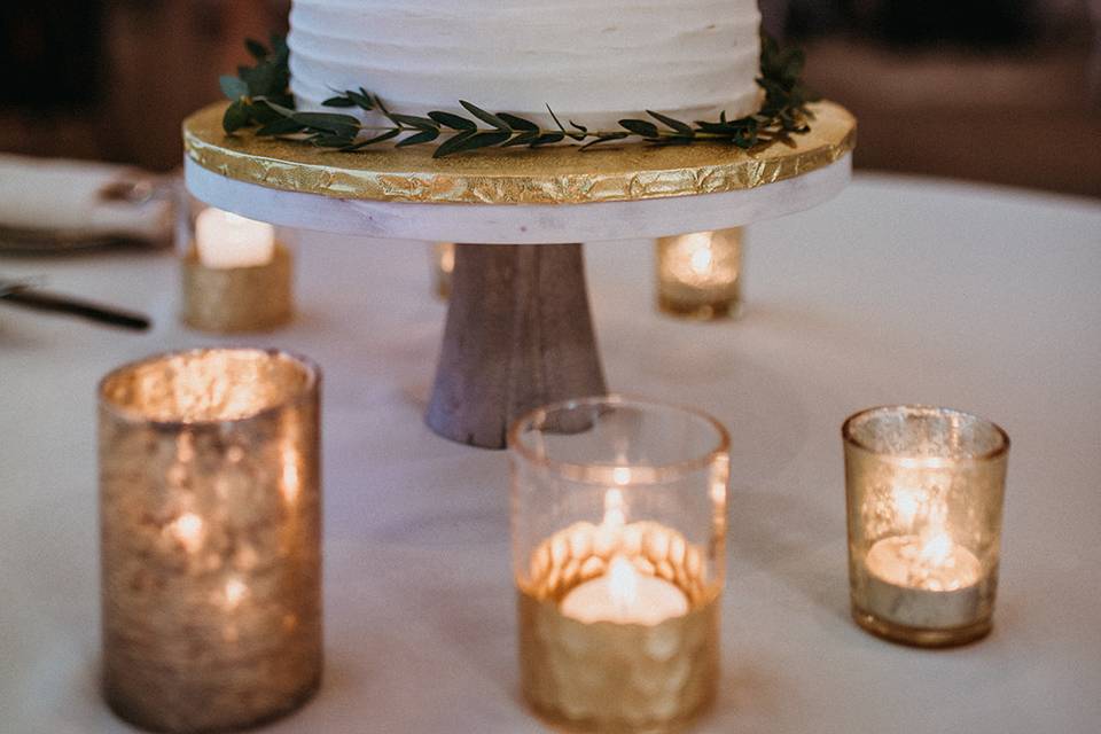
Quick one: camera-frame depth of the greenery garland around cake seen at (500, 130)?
Somewhere near 0.820 m.
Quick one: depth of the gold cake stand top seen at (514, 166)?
Somewhere near 0.805 m.
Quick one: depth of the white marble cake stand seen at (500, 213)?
Somewhere near 0.793 m.
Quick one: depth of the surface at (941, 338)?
Somewhere near 1.116 m.
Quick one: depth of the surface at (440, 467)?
Somewhere near 0.932 m.
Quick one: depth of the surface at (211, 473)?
Somewhere near 0.681 m.
